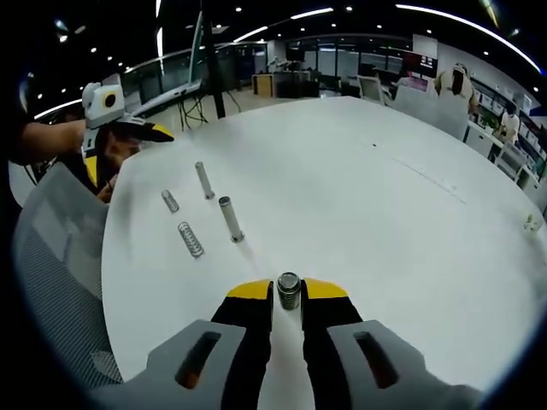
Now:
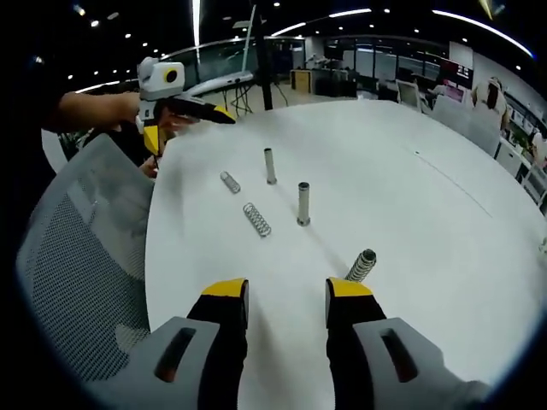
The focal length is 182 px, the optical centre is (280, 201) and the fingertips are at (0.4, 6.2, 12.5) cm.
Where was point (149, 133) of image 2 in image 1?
[89, 165]
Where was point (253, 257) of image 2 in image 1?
[188, 279]
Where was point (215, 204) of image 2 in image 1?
[156, 226]
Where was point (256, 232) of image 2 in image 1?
[190, 253]
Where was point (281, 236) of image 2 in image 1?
[214, 254]
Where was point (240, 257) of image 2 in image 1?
[176, 279]
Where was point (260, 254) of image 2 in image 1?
[194, 276]
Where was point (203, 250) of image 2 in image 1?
[146, 274]
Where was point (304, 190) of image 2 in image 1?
[226, 206]
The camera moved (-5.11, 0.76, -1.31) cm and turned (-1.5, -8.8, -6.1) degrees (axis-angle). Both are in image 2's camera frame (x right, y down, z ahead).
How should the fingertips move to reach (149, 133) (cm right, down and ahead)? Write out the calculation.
Same point in image 1: (89, 165)
Lens distortion: too large to triangulate
Depth by eye ≈ 18.0 cm
Right of the camera ≈ -17.1 cm
Down from the camera ≈ -8.8 cm
Offset = (right, down, depth) - fingertips = (-17.1, -8.8, 18.0) - (0.4, 6.2, 12.5) = (-17.5, -15.0, 5.5) cm
Is that point where the fingertips would close? no
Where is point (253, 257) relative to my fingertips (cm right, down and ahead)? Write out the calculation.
Same point in image 1: (188, 279)
Lens distortion: too large to triangulate
Depth by eye ≈ 19.1 cm
Right of the camera ≈ -3.0 cm
Down from the camera ≈ 6.2 cm
Offset = (right, down, depth) - fingertips = (-3.0, 6.2, 19.1) - (0.4, 6.2, 12.5) = (-3.4, 0.0, 6.6) cm
Is that point where the fingertips would close? no
